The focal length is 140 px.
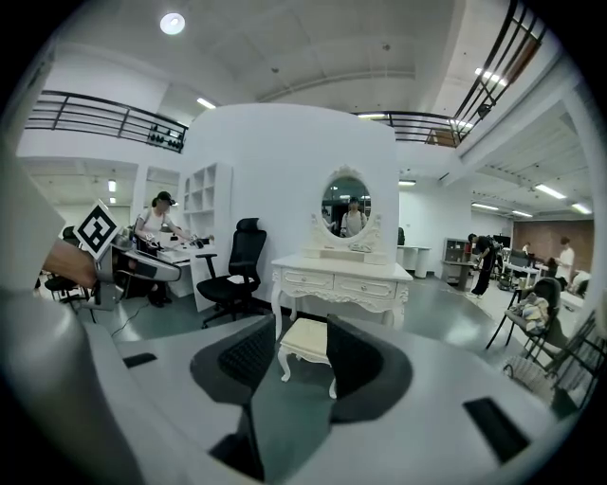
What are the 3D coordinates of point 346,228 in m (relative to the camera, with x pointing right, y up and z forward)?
(0.391, 0.165, 1.252)

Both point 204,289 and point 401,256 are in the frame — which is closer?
point 204,289

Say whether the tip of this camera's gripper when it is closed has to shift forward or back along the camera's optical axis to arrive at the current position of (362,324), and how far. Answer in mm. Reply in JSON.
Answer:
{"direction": "back", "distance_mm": 21}

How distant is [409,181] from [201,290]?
4258 millimetres

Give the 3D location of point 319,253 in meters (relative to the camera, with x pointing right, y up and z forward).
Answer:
(0.140, -0.055, 1.245)

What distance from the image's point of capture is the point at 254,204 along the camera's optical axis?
1.622 meters

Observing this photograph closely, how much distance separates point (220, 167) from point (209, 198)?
44.8cm

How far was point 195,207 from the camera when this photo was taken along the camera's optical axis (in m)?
1.886

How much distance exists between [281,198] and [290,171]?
29.5 cm

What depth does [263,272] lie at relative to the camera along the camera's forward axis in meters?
1.676

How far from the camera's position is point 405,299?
749mm

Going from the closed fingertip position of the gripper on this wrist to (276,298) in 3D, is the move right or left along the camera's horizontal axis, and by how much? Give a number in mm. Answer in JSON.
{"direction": "left", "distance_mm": 206}

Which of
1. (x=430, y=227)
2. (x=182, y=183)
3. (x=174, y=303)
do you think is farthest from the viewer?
(x=430, y=227)

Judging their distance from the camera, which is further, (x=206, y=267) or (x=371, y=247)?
(x=206, y=267)

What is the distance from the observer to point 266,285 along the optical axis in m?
1.676

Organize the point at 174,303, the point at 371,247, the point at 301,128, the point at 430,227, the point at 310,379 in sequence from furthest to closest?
the point at 430,227
the point at 174,303
the point at 301,128
the point at 371,247
the point at 310,379

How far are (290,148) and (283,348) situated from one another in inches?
68.98

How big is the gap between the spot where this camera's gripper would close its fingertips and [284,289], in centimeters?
101.5

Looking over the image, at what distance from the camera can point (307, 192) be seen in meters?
1.340

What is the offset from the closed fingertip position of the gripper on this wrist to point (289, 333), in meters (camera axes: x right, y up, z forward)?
(-0.069, -0.445, 0.645)

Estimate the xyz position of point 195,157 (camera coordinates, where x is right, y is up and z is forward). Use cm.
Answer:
(-204.0, 170.9, 210.1)

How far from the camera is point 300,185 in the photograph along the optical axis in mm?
1362

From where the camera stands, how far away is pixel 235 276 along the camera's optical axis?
155.5 cm

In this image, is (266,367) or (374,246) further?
(374,246)

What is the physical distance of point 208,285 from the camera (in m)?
1.240

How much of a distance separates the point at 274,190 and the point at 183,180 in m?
2.444

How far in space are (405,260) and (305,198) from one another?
340.3 cm
